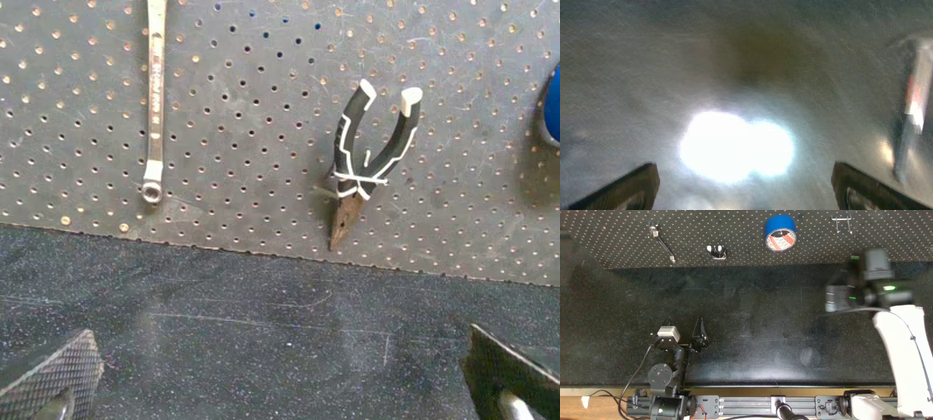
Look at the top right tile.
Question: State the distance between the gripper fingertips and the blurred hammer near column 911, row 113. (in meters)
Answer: 0.261 m

